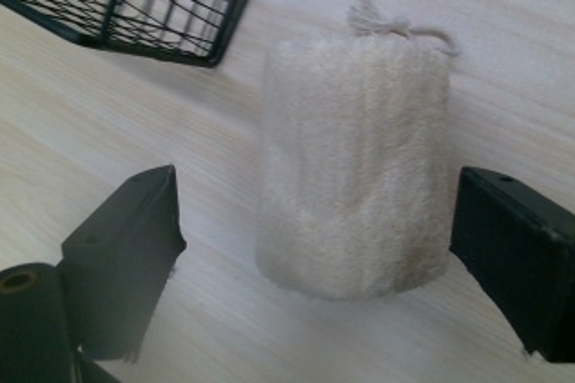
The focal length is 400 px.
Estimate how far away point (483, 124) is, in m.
0.152
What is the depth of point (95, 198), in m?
0.218
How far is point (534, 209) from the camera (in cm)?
7.5
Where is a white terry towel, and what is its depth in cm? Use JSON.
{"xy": [356, 218], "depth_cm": 11.6}
